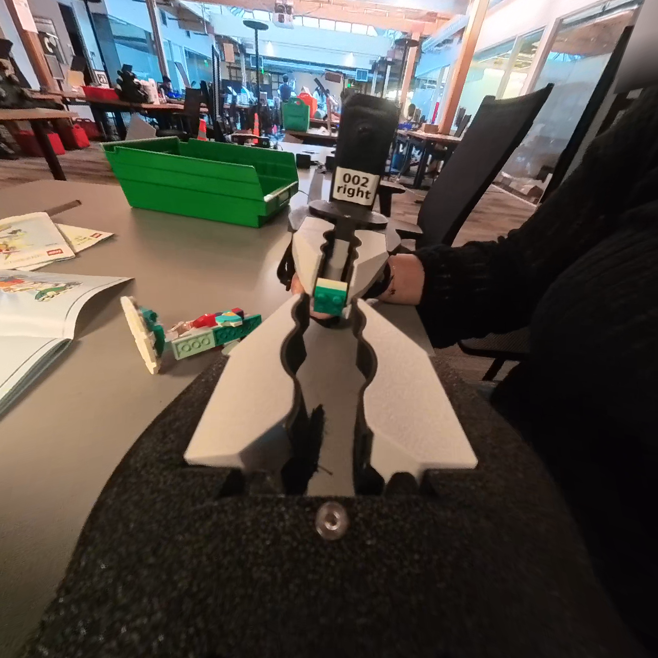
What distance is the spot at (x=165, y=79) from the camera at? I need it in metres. 4.847 m
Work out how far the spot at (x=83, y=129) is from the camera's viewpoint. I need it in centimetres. 448.4 cm
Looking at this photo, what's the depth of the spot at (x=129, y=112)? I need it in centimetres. 355.5 cm
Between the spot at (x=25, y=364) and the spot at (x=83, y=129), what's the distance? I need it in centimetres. 655.9 cm
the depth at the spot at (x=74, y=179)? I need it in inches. 127.6 in
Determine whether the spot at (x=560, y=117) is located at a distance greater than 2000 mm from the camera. yes
